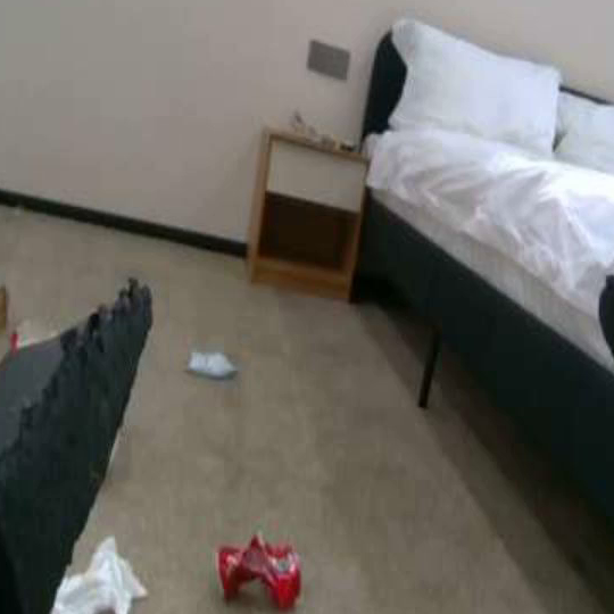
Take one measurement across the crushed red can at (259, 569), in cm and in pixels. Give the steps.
True size ~ 12.1 cm
Edge pixels: (217, 562), (300, 576)
Apparent size = sqrt((300 - 217)**2 + (576 - 562)**2) = 84 px
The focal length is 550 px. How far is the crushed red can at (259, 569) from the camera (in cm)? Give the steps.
Depth = focal length * true size / apparent size = 550 * 12.1 / 84 = 79.2 cm
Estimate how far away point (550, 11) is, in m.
2.461
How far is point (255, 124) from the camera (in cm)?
231.7
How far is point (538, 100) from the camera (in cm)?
228.1
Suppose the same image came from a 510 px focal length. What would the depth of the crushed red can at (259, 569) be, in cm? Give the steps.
Depth = focal length * true size / apparent size = 510 * 12.1 / 84 = 73.5 cm
